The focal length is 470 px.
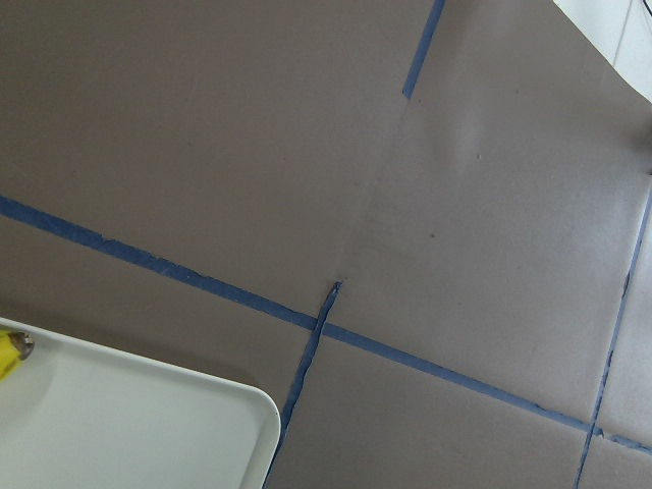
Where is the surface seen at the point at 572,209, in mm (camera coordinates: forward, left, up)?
(523, -271, 42)

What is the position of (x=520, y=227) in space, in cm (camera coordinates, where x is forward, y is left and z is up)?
(48.1, -19.7, 2.0)

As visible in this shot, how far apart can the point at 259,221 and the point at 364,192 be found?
3.71 inches

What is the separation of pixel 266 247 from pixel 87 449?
170mm

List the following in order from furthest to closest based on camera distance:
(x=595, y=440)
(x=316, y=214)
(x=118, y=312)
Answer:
(x=595, y=440) > (x=316, y=214) > (x=118, y=312)

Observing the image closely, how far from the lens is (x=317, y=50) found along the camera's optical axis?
359 millimetres

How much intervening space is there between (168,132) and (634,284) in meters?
0.580

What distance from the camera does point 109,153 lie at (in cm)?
29.1

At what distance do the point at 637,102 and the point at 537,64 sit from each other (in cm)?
19.3

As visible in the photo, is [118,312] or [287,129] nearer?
[118,312]

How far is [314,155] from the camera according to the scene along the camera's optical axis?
36.1 cm

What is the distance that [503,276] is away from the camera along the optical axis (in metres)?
0.472

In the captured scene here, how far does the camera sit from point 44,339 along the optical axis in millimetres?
274

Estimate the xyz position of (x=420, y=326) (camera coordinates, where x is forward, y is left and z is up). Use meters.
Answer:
(0.420, -0.083, -0.070)

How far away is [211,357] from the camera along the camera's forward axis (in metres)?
0.327

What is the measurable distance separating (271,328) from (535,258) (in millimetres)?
301

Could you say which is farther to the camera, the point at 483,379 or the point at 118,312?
the point at 483,379

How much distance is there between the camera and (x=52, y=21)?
0.273 m

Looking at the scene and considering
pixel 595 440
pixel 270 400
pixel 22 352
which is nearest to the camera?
pixel 22 352

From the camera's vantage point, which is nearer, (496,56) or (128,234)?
(128,234)

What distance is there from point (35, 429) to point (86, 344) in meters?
0.056

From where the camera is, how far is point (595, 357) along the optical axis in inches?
21.92

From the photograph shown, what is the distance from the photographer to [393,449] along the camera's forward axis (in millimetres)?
410
